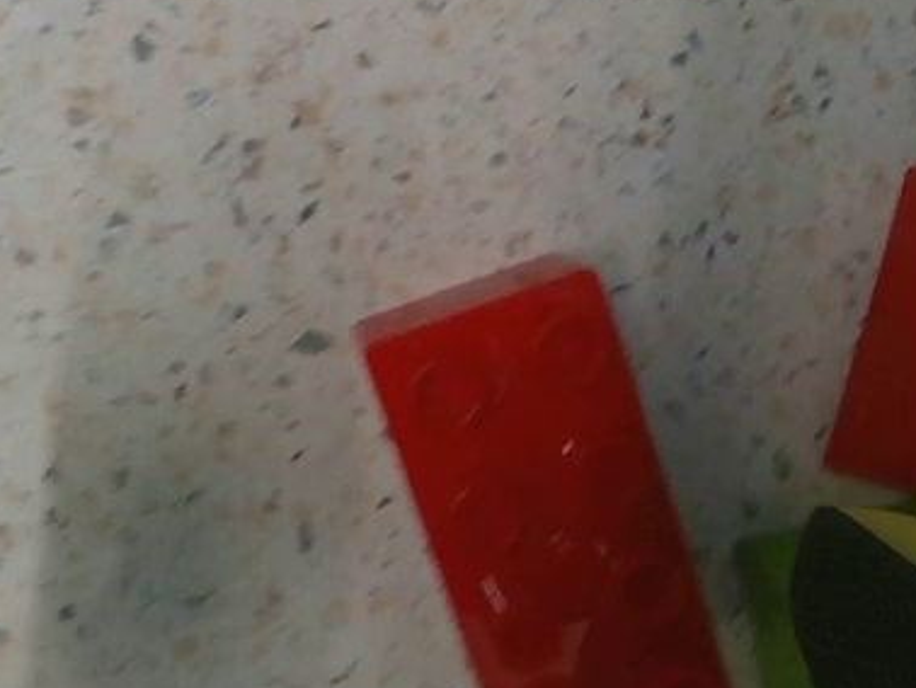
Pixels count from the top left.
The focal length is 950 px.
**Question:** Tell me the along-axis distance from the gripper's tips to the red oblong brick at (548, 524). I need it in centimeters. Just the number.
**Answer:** 2.1

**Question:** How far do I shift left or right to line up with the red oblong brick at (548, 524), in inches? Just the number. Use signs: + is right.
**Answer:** +0.8

